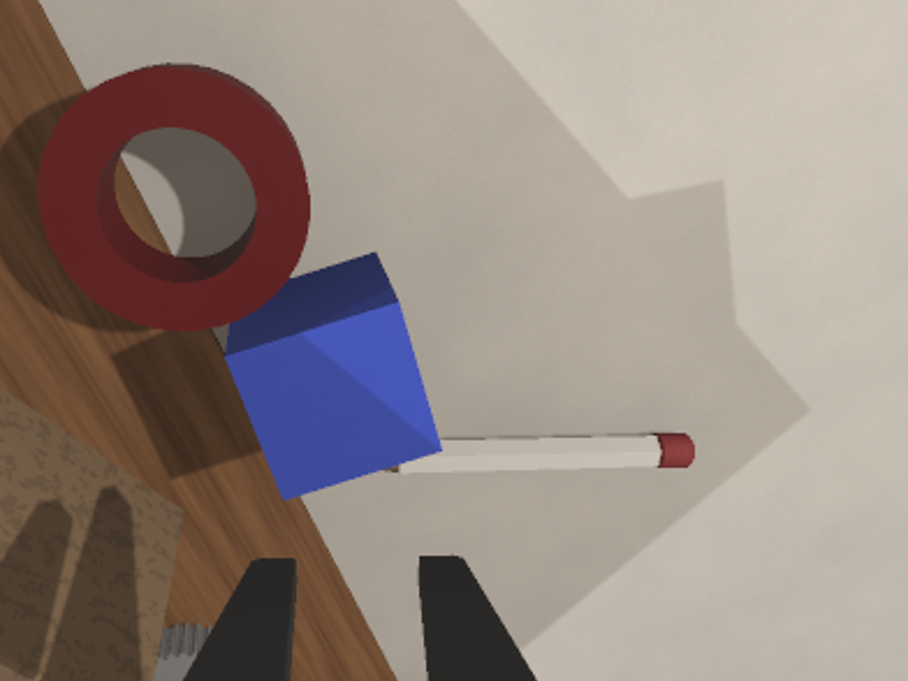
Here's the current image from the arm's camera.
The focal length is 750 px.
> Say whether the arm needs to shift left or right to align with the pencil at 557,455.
Right
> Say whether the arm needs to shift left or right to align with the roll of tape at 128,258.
Left
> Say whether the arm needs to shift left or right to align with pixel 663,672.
Right
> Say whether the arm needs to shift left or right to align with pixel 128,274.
Left
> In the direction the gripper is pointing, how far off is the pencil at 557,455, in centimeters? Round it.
About 8 centimeters
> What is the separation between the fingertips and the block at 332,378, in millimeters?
About 49 millimeters
